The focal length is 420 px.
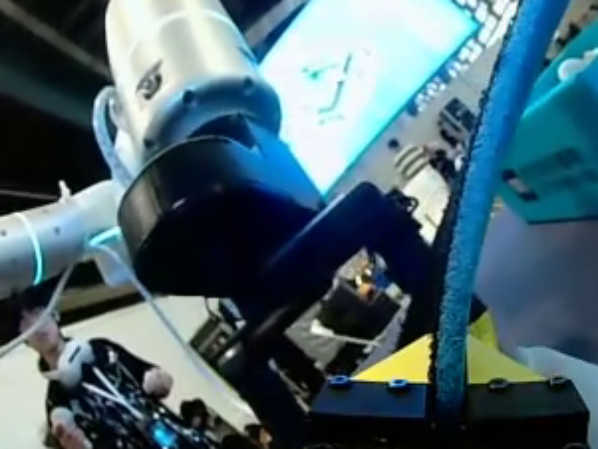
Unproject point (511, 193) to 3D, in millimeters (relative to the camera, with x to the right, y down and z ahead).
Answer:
(286, -40, 514)

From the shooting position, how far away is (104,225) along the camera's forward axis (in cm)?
63.1

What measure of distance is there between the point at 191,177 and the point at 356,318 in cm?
260.0

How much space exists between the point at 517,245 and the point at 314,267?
465mm

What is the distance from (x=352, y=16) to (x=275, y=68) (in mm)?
423

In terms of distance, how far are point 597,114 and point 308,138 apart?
1.632 m

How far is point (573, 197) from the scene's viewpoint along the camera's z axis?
370 mm

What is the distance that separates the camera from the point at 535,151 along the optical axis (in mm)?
367

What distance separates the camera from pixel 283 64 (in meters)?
1.789

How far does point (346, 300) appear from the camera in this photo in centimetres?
264.7

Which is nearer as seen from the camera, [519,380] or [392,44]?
[519,380]

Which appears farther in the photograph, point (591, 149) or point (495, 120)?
point (591, 149)

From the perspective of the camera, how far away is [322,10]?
1636 mm

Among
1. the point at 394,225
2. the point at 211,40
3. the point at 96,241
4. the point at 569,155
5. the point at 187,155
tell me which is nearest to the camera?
the point at 187,155

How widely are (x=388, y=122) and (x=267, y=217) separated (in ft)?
5.197

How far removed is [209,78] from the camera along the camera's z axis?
216 millimetres

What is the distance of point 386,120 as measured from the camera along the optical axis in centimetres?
165.3

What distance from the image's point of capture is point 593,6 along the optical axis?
4.565m

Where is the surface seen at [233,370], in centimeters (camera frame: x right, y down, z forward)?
(-3.8, 7.4, 20.9)

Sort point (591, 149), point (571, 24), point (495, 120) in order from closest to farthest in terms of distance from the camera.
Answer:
1. point (495, 120)
2. point (591, 149)
3. point (571, 24)

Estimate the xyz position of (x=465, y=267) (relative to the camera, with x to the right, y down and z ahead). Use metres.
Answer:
(0.031, 0.008, 0.074)

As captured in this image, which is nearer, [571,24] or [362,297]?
[362,297]

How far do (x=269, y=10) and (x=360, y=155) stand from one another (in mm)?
4877
